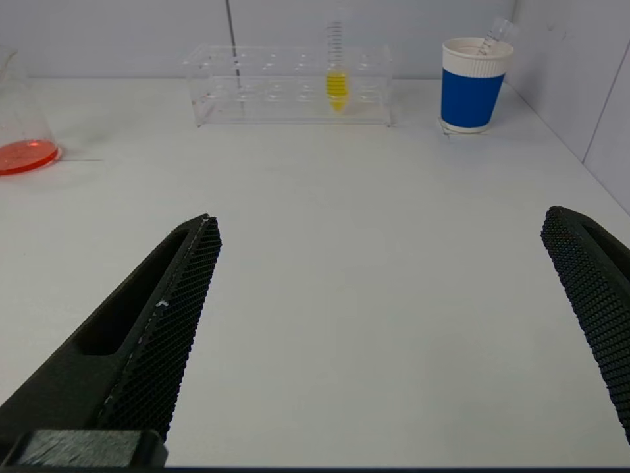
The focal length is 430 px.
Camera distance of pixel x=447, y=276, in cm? Close to 30.7 centimetres.
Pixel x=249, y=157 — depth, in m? Around 0.461 metres.
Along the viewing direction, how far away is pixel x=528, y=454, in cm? Depth: 20.4 centimetres.
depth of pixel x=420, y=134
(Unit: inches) Estimated at 19.5 inches.
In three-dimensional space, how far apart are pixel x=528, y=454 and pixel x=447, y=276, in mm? Approximately 131 millimetres.
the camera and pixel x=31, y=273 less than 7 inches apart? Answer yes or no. no
